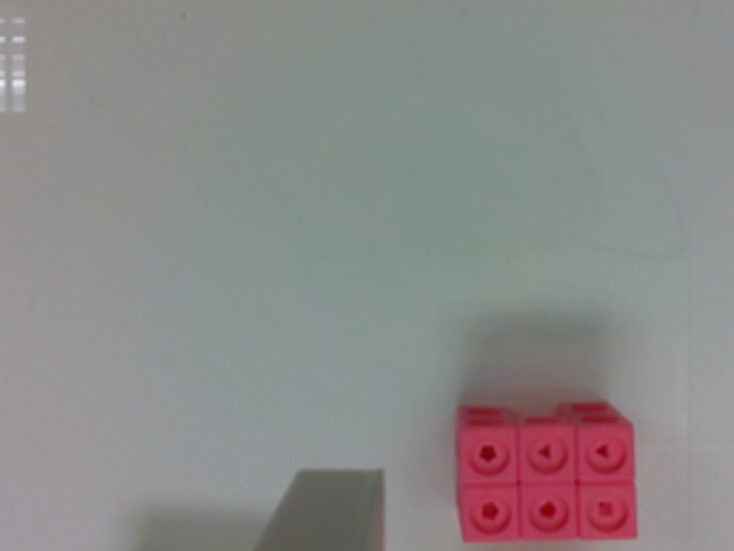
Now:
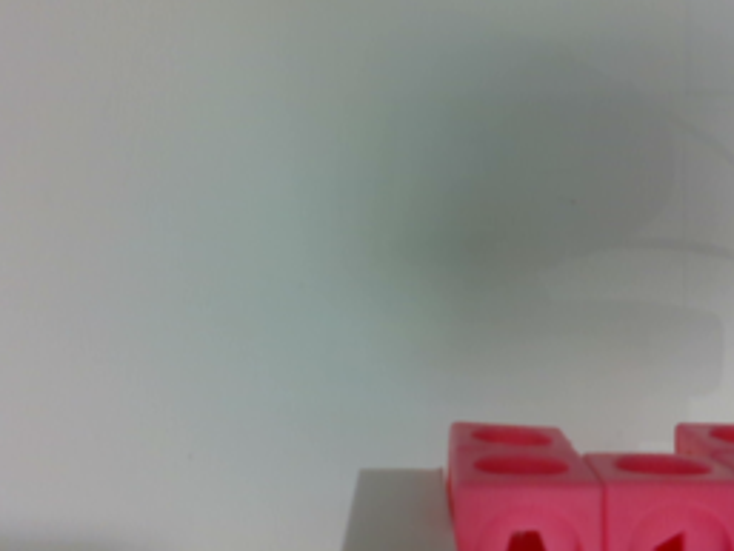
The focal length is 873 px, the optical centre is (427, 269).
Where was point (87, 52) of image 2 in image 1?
[259, 223]
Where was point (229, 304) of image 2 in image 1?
[338, 366]
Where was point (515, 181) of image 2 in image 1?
[505, 295]
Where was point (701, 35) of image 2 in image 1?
[613, 212]
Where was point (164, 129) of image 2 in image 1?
[302, 266]
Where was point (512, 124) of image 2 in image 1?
[503, 262]
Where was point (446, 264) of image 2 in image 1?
[464, 343]
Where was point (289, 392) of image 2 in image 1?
[373, 418]
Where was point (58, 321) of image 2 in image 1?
[241, 376]
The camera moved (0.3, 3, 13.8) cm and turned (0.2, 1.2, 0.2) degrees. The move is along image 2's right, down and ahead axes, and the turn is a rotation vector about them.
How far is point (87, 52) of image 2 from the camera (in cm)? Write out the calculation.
In image 1: (259, 223)
Lens distortion: small
Corrected for the turn = (259, 223) rotated by (-0.2, -1.2, -0.2) degrees = (240, 226)
Disparity in y = 226 − 52 = 174 px
Pixels from centre = 226 − 269 = -43 px
Depth = (focal length × move down − pixels from centre × move ahead) / disparity = (873 × 3 − (-43) × 13.8) / 174 = (2619 − (-593.4)) / 174 = 3212.4 / 174 = 18.5 cm
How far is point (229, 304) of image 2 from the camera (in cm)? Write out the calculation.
In image 1: (338, 366)
Lens distortion: small
Corrected for the turn = (338, 366) rotated by (-0.2, -1.2, -0.2) degrees = (320, 370)
Disparity in x = 320 − 229 = 91 px
Pixels from centre = 320 − 427 = -107 px
Depth = (focal length × move right − pixels from centre × move ahead) / disparity = (873 × 0.3 − (-107) × 13.8) / 91 = (261.9 − (-1476.6)) / 91 = 1738.5 / 91 = 19.1 cm
